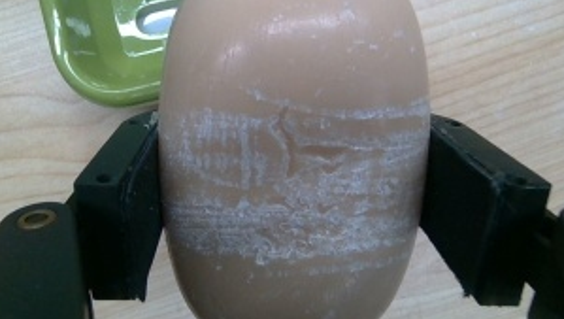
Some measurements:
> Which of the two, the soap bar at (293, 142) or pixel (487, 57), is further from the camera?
Pixel (487, 57)
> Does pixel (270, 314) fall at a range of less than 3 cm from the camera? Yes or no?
No
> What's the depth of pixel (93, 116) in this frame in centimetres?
About 16.4 cm
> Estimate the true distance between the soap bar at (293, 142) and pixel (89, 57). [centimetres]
About 10.2 cm
